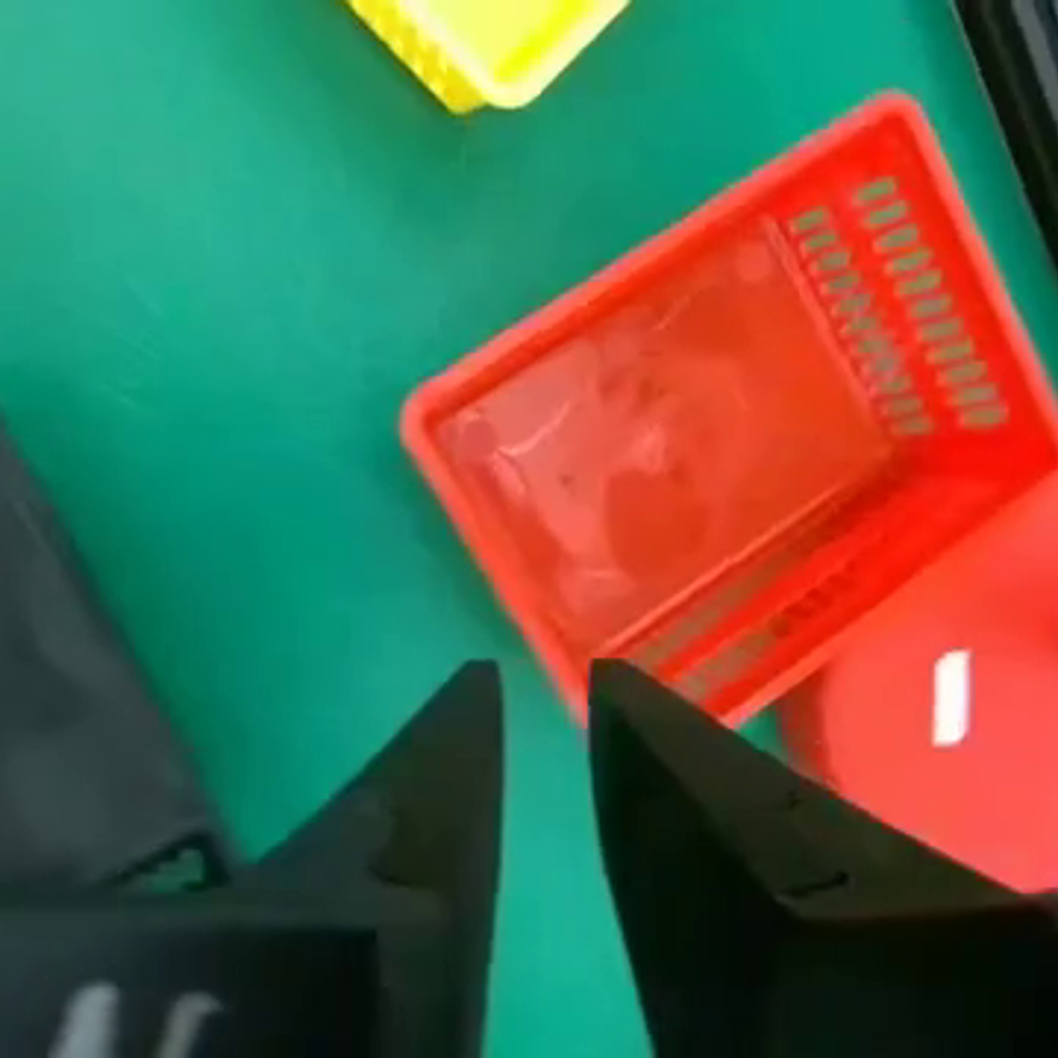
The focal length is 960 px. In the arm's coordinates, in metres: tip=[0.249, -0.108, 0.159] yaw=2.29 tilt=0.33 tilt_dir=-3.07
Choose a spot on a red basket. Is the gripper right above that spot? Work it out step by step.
Red basket: pixel (712, 454)
Where the gripper would land: (376, 548)
Gap right in the image ~ 0.097 m
Gap up in the image ~ 0.026 m
Image right, in the arm's axes = (cos(yaw), sin(yaw)) = (cos(2.29), sin(2.29)) = (-0.659, 0.752)
Image up, in the arm's axes = (-sin(yaw), cos(yaw)) = (-0.752, -0.659)
Move = gap right * image right + gap up * image up = 0.097 * (-0.659, 0.752) + 0.026 * (-0.752, -0.659) = (-0.083, 0.056) m
Goal = tip + move = (0.249, -0.108) + (-0.083, 0.056) = (0.166, -0.052) m
Length of the move = sqrt((-0.083)**2 + 0.056**2) = 0.100 m
Lined up (within 0.02 m)? 0.100 >= 0.02, so no
